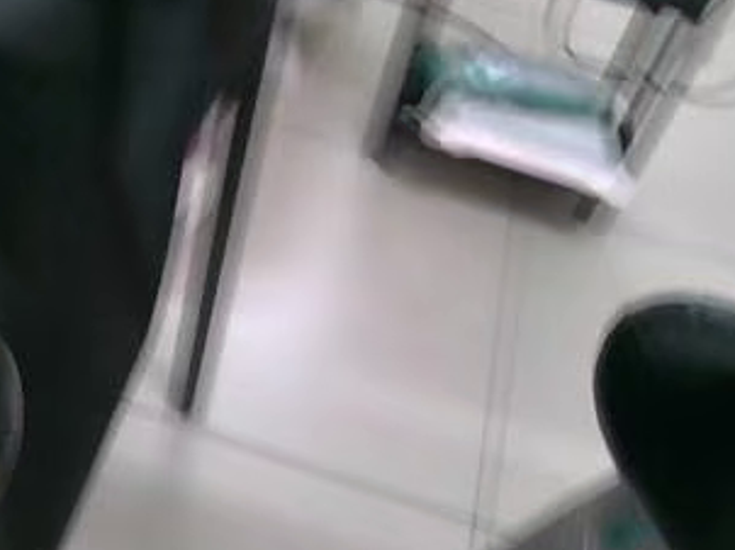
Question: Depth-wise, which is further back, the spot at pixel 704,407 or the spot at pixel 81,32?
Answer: the spot at pixel 81,32

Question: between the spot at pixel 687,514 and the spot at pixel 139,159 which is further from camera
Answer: the spot at pixel 139,159

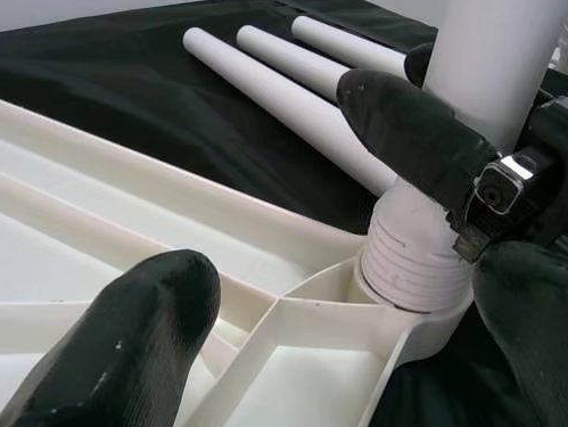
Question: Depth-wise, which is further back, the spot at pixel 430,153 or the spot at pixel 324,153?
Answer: the spot at pixel 324,153

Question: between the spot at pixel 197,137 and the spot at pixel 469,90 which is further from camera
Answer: the spot at pixel 197,137

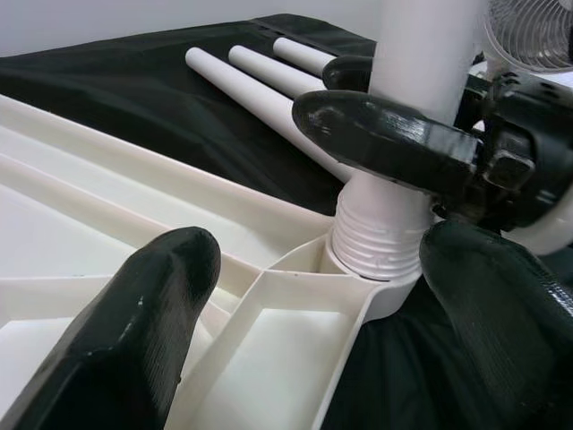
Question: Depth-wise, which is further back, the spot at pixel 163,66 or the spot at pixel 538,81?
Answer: the spot at pixel 163,66

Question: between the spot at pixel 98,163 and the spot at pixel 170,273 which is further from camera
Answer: the spot at pixel 98,163

